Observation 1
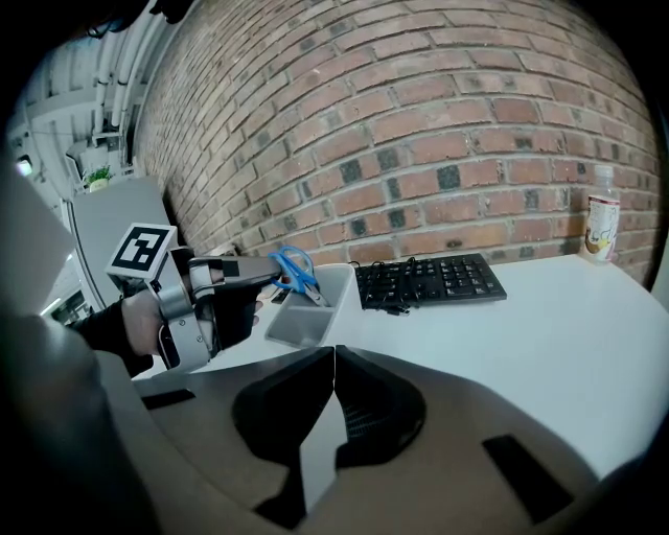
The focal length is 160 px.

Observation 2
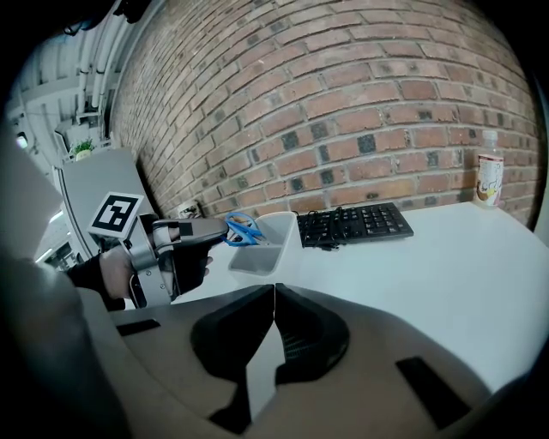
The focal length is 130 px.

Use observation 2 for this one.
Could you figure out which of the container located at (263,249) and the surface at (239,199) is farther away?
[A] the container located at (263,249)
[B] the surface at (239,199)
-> B
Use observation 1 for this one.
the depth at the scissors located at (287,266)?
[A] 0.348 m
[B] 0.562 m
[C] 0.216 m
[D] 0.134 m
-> C
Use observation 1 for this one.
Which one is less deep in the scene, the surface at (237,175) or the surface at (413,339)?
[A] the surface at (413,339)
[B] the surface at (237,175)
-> A
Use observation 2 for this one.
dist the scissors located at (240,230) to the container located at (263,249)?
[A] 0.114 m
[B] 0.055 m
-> B
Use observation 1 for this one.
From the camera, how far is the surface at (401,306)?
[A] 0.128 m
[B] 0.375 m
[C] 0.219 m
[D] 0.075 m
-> C
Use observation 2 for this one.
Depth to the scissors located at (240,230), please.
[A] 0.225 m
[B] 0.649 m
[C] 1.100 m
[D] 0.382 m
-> A
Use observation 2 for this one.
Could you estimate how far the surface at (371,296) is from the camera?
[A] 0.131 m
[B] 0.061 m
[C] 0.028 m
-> A
